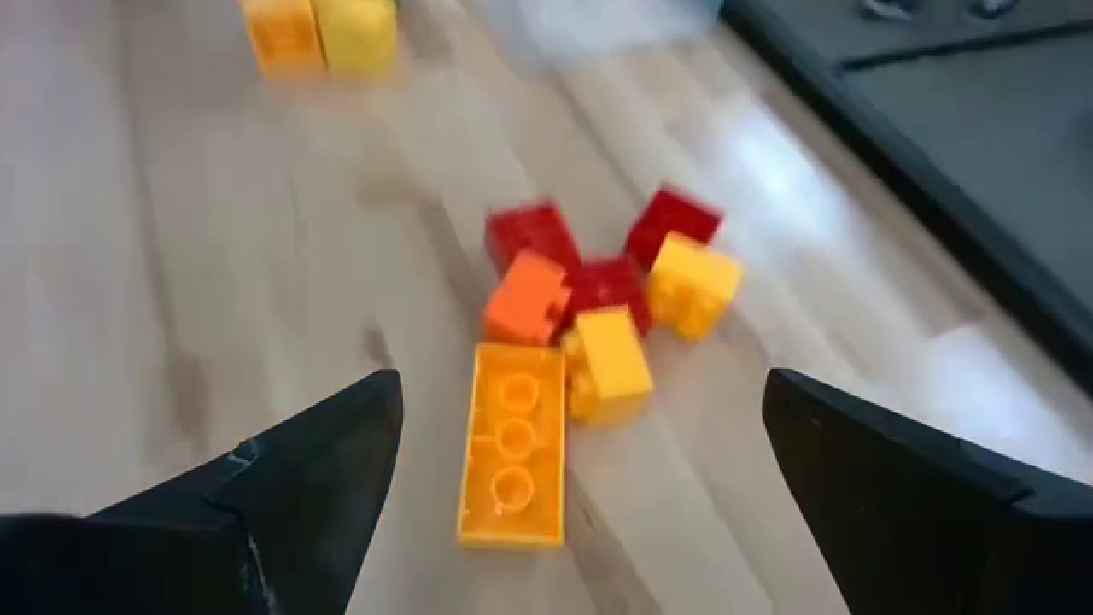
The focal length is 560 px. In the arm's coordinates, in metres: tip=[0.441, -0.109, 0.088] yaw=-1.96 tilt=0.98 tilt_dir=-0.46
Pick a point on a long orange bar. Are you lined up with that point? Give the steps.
Long orange bar: at (511, 441)
Going straight down, the gripper lands at: (554, 505)
Error right in the picture ≈ -0.013 m
Error up in the picture ≈ 0.019 m
Picture right, in the arm's axes = (cos(yaw), sin(yaw)) = (cos(-1.96), sin(-1.96)) = (-0.379, -0.925)
Picture up, in the arm's axes = (-sin(yaw), cos(yaw)) = (0.925, -0.379)
Move = error right * picture right + error up * picture up = -0.013 * (-0.379, -0.925) + 0.019 * (0.925, -0.379) = (0.023, 0.005) m
Goal = tip + move = (0.441, -0.109) + (0.023, 0.005) = (0.464, -0.104) m
Length of the move = sqrt(0.023^2 + 0.005^2) = 0.024 m
Lined up (within 0.02 m)? 0.024 >= 0.02, so no
